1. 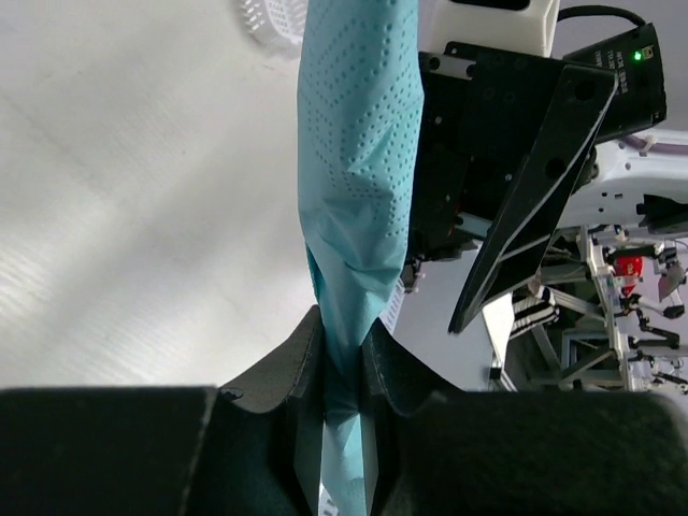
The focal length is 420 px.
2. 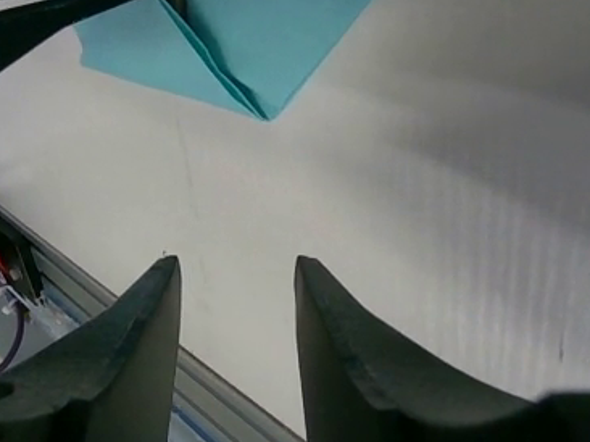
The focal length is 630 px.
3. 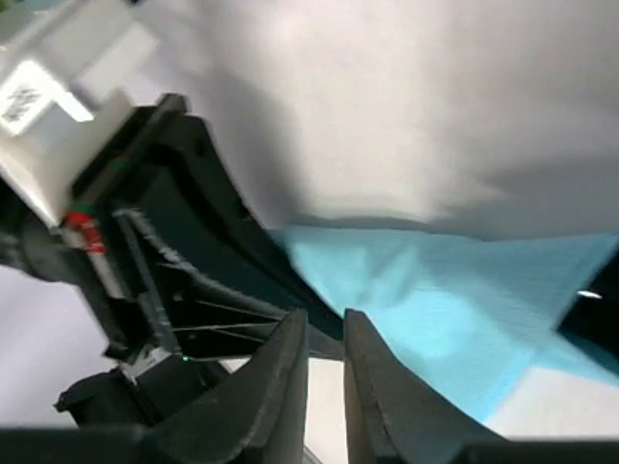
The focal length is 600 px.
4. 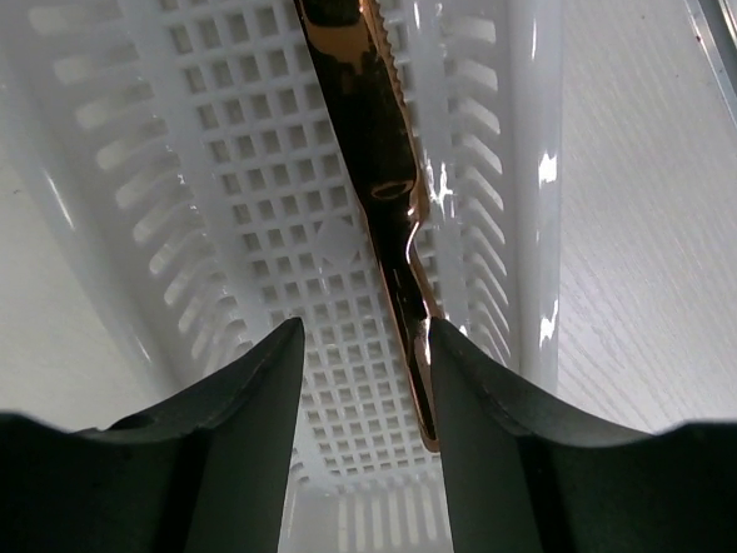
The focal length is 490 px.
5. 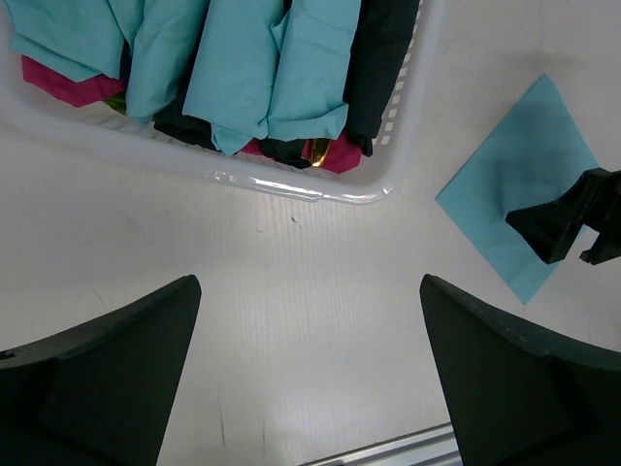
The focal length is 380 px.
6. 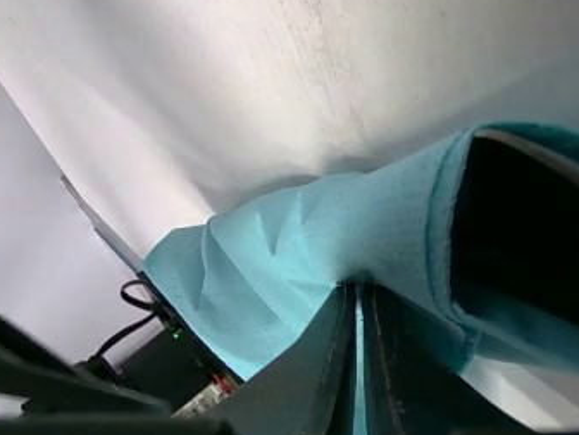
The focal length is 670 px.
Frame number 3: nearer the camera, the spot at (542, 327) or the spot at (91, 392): the spot at (542, 327)
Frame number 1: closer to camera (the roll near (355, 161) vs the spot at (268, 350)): the roll near (355, 161)
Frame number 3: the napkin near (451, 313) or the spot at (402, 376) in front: the spot at (402, 376)
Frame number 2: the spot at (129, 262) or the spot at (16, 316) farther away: the spot at (16, 316)
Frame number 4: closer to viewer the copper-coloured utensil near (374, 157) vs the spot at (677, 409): the copper-coloured utensil near (374, 157)
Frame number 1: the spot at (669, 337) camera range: 2826 millimeters
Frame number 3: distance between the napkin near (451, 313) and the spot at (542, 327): 31 millimeters
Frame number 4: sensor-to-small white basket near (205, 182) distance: 144 millimeters
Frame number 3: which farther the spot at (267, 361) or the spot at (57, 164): the spot at (57, 164)
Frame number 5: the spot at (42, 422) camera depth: 66 millimeters
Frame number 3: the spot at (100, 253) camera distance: 219 millimeters
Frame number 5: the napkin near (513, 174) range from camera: 440 millimeters
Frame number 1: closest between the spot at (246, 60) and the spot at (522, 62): the spot at (522, 62)
